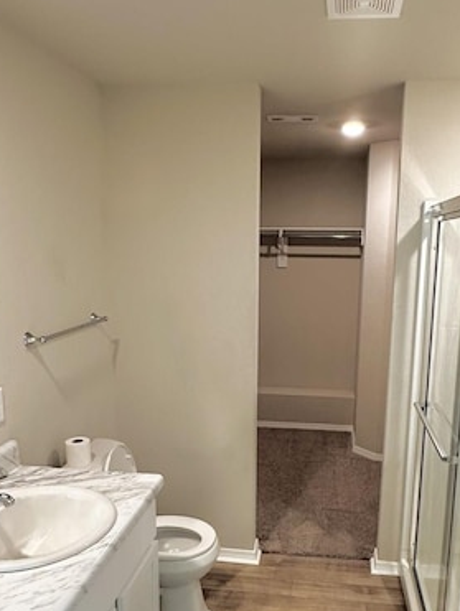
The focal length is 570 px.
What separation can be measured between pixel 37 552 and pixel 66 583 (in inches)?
19.5

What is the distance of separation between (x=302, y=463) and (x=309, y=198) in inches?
86.1

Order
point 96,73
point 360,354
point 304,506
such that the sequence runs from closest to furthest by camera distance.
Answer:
1. point 96,73
2. point 304,506
3. point 360,354

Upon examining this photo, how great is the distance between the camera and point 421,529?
98.4 inches

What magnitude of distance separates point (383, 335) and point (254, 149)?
1873mm

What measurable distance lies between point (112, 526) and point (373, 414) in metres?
3.07

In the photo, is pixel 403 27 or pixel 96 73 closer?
pixel 403 27

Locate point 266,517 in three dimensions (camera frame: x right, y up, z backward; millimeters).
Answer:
(232, -1318, -3380)

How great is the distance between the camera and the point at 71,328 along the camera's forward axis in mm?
2462

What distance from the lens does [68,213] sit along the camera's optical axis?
2.51 metres

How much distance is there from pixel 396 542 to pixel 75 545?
1.89 metres

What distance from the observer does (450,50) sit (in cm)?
219

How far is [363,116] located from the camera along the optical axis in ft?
10.5

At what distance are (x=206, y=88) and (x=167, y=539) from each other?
6.76 ft

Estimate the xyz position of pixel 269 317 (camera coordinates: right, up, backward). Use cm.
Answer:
(37, -14, -511)

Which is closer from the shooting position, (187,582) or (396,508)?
(187,582)

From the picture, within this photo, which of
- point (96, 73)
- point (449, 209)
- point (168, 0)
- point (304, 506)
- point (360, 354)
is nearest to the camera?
point (168, 0)

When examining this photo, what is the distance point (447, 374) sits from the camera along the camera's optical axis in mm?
2188

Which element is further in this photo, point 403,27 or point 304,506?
point 304,506

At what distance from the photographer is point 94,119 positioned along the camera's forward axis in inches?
109

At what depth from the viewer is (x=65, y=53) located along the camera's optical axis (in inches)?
94.6

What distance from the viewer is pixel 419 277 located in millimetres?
2634

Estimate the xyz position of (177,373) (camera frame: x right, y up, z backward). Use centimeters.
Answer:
(-25, -36, -289)
